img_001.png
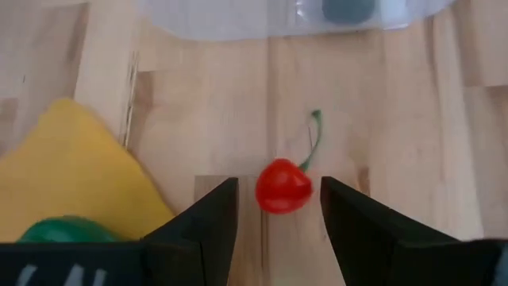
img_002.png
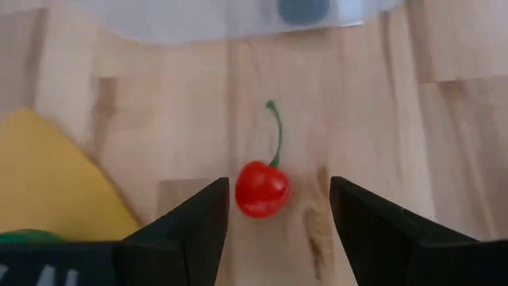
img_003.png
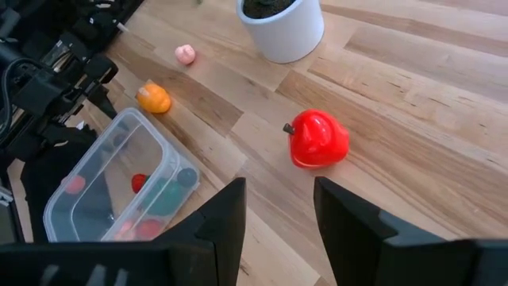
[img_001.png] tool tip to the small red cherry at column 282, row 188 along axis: 0.5 centimeters
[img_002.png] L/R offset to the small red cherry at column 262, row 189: left 0.9 centimeters
